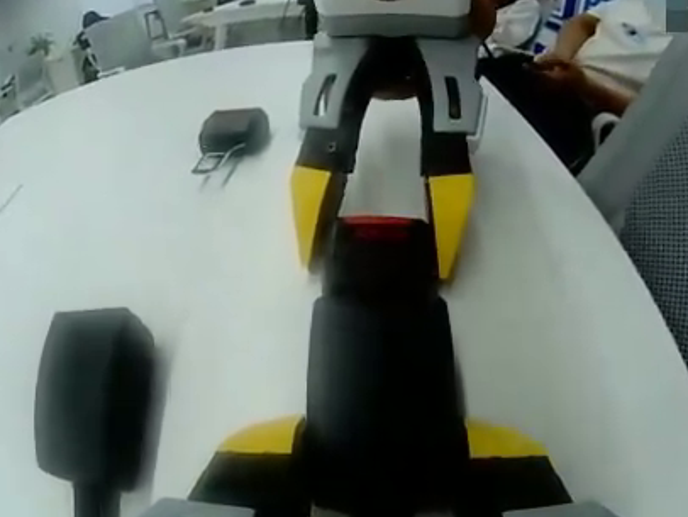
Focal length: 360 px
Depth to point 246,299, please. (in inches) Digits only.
6.6

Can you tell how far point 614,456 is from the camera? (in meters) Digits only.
0.101

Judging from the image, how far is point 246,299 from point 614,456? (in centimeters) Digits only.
18.4

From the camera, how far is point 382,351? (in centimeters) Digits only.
10.6

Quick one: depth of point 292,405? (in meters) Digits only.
0.131

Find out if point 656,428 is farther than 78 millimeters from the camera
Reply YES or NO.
YES

